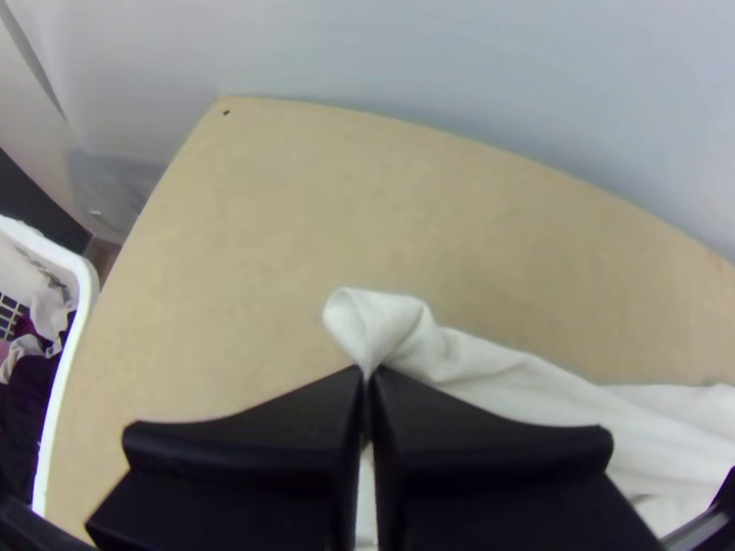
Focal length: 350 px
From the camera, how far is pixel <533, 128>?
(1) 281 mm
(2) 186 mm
1
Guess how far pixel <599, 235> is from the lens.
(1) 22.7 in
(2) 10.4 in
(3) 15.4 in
2
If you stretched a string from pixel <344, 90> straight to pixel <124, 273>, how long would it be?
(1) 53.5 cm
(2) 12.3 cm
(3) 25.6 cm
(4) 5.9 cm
3
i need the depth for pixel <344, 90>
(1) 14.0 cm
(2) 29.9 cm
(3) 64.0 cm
2
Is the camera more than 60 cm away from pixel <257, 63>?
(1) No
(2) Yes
1
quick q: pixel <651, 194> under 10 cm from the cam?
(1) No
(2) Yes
1
